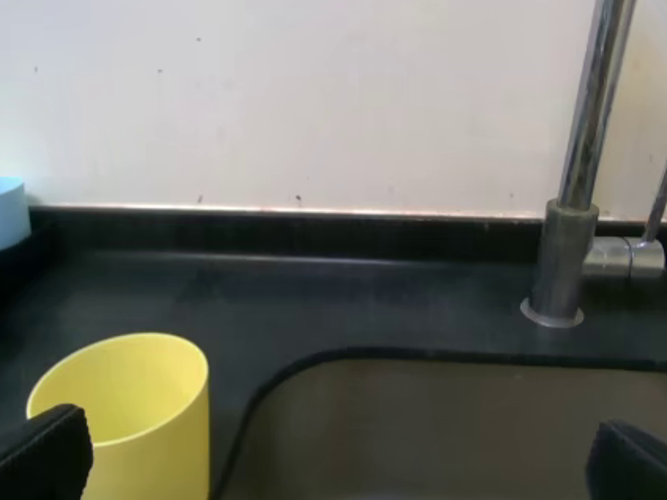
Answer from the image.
Q1. In this image, how far are the gripper's fingertips from the yellow cup located at <131, 377>?
A1. 198 millimeters

Q2. Moving forward 500 millimeters along where it's aimed, does the hand stay short of the faucet located at <579, 253>? Write 1 for yes and 0 for no.
A2. 0

Q3. Which direction and how far sideways to align the fingertips with the faucet located at <579, 253>?
A3. right by 168 millimeters

